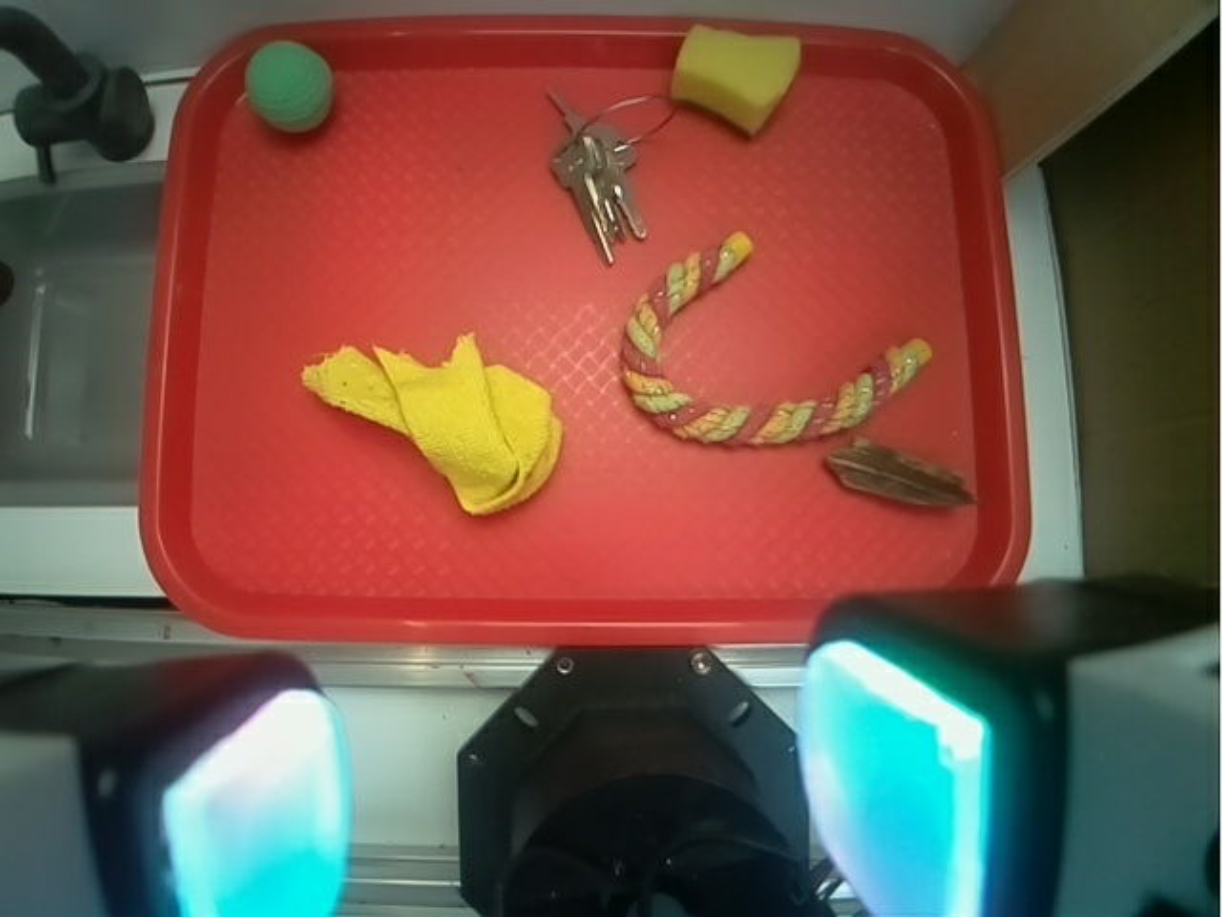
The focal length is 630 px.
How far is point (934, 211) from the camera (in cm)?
31.1
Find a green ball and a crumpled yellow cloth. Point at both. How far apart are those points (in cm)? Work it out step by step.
Green ball: pixel (289, 86), depth ≈ 28.7 cm
Crumpled yellow cloth: pixel (453, 425), depth ≈ 25.0 cm
Gap across the image ≈ 18.7 cm
Depth gap = 28.7 − 25.0 = 3.7 cm
Total distance = √(gap across the image² + depth gap²) = √(18.7² + 3.7²) = 19.1 cm
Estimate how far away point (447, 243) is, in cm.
30.6
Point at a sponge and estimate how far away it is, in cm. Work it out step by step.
Pixel: (736, 77)
Opposite edges: (682, 44), (786, 92)
Apparent size = √((786 − 682)² + (92 − 44)²) = 115 px
Physical size ≈ 5.4 cm
Distance from the camera = focal length × physical size ÷ apparent size = 630 × 5.4 ÷ 115 = 29.6 cm
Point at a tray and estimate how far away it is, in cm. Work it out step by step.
Pixel: (764, 556)
Opposite edges: (153, 331), (1016, 331)
Apparent size = 1016 − 153 = 863 px
Physical size ≈ 41.2 cm
Distance from the camera = focal length × physical size ÷ apparent size = 630 × 41.2 ÷ 863 = 30.1 cm
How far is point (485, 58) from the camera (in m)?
0.311
